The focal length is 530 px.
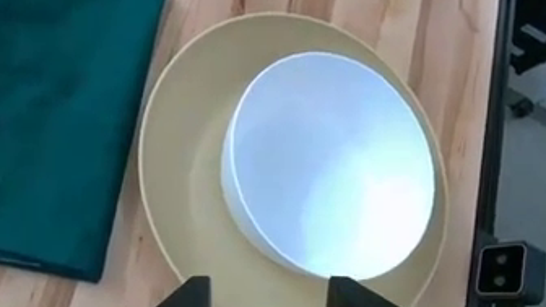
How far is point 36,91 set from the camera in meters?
0.34

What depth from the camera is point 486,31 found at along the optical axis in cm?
57.5

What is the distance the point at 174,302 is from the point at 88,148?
0.923ft

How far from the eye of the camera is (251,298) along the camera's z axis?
0.36 metres

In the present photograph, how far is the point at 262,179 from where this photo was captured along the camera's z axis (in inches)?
15.58

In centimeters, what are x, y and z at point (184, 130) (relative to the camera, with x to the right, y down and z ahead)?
(-6.4, -1.6, 37.5)

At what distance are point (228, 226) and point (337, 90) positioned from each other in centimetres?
13.0

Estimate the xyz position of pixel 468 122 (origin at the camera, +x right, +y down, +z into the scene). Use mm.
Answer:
(186, -28, 524)

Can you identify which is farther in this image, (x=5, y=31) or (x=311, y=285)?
(x=311, y=285)

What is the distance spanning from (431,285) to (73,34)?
0.34 m

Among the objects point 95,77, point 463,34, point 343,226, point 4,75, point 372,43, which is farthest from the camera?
point 463,34

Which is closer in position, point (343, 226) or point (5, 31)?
point (5, 31)

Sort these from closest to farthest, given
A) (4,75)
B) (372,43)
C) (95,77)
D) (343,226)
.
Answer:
(4,75)
(95,77)
(343,226)
(372,43)

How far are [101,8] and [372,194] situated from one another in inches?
9.68

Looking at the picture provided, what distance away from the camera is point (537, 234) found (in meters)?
1.78

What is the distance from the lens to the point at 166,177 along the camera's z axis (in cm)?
35.3

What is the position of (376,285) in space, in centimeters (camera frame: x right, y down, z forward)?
(7.8, 10.0, 39.8)

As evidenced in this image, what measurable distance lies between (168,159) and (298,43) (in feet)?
0.48

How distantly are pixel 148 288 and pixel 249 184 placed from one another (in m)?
0.10

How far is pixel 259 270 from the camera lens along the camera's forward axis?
0.37 m

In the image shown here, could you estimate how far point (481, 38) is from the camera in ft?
1.87

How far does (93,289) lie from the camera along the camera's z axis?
327 mm
